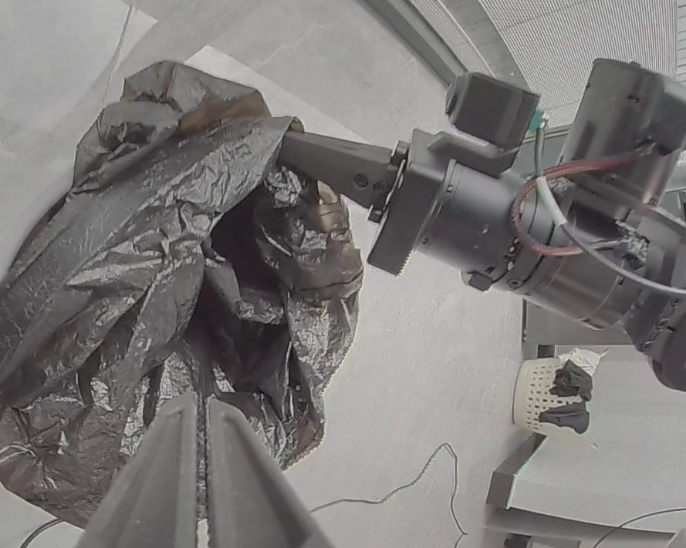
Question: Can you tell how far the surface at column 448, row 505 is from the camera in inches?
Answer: About 52.5 inches

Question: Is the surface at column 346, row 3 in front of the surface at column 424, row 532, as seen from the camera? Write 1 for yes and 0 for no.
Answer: 1

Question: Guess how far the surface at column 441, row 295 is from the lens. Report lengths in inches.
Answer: About 44.7 inches

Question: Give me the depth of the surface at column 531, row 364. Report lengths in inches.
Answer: About 79.1 inches

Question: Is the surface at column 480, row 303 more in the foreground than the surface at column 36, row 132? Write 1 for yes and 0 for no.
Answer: 0

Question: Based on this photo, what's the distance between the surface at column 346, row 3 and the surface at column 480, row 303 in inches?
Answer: About 40.5 inches

